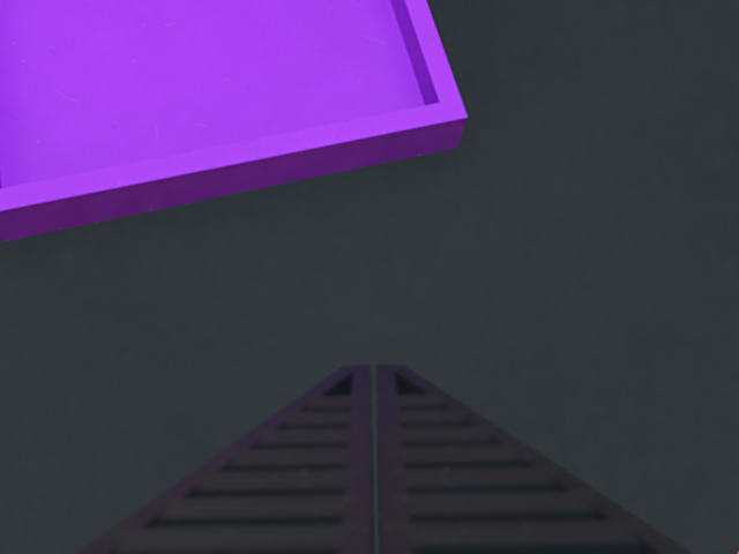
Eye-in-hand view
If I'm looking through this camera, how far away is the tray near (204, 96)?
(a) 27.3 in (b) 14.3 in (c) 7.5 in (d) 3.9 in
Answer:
c
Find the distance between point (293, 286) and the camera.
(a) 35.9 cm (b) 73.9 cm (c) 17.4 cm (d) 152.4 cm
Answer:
c
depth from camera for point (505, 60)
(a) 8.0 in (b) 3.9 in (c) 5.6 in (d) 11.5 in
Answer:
a
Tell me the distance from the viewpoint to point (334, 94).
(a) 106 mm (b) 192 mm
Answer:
b
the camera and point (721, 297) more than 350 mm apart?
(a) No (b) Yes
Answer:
a
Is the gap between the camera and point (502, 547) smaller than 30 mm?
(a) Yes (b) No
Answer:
b
